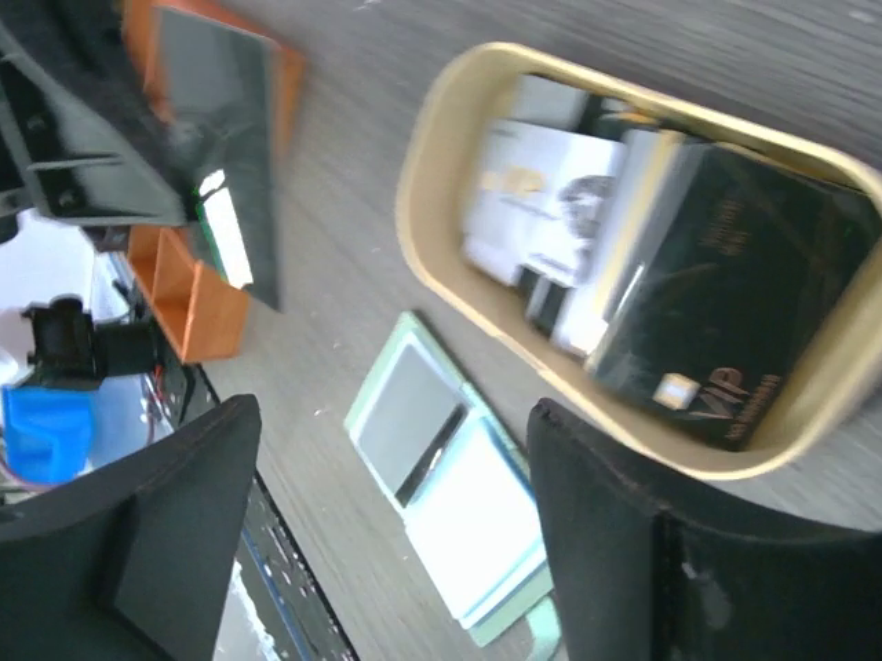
The TCP must translate sideways to align with the beige tray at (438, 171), by 0.021 m to the right.
For the fingertips to be even with the beige tray, the arm must advance 0.153 m.
